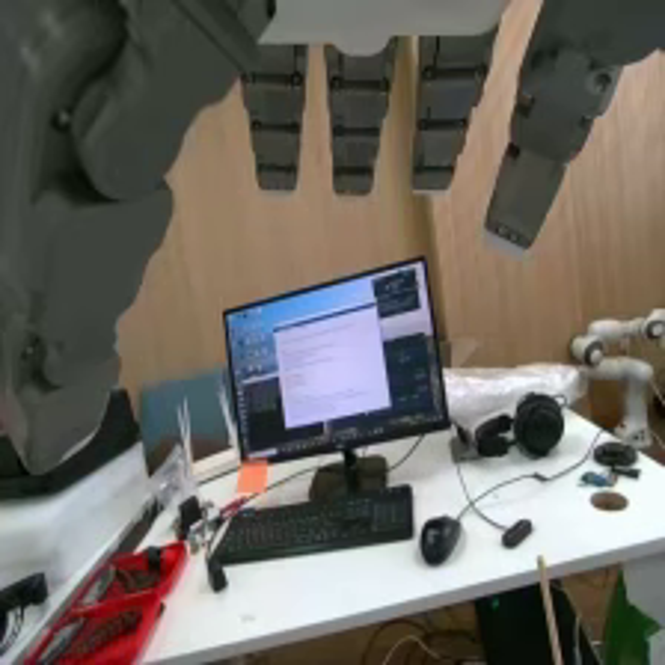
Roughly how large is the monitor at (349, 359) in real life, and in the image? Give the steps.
Real size ≈ 52.8 cm
Edges: (232, 380), (437, 345)
Size in the image = √((437 - 232)² + (380 - 345)²) = 208 px
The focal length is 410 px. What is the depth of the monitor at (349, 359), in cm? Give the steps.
Depth = focal length × real size / size in the image = 410 × 52.8 / 208 = 104.1 cm
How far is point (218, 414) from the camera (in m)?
2.428
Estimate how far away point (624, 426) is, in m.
2.436
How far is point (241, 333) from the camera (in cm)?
107.0
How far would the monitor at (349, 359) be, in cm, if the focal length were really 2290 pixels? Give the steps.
Depth = focal length × real size / size in the image = 2290 × 52.8 / 208 = 581.3 cm
